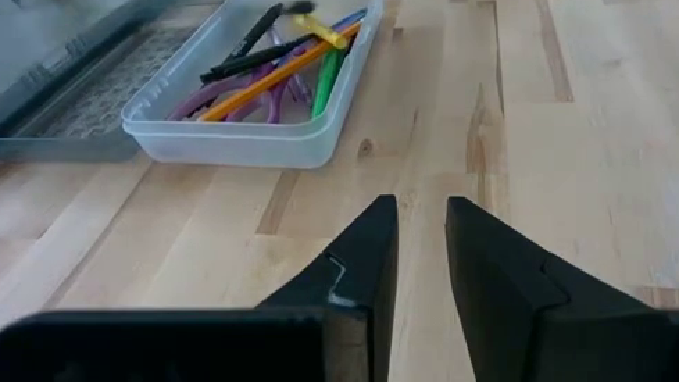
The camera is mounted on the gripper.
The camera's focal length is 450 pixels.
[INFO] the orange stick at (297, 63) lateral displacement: 6.9 cm left
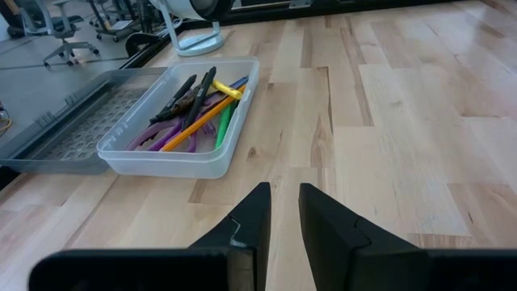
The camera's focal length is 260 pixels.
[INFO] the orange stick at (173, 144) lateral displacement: 10.4 cm left
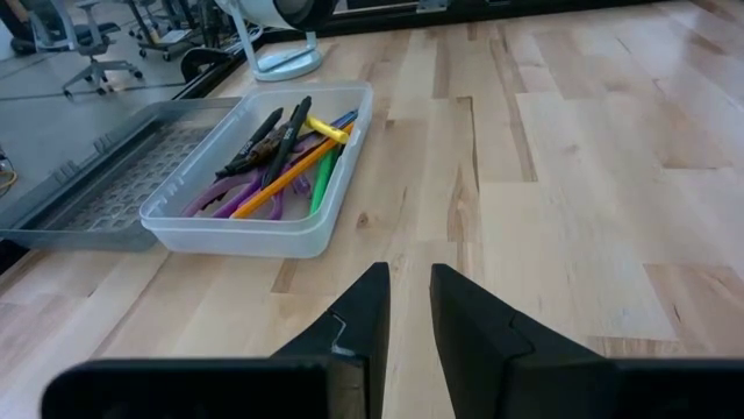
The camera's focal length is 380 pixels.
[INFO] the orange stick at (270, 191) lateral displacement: 9.1 cm left
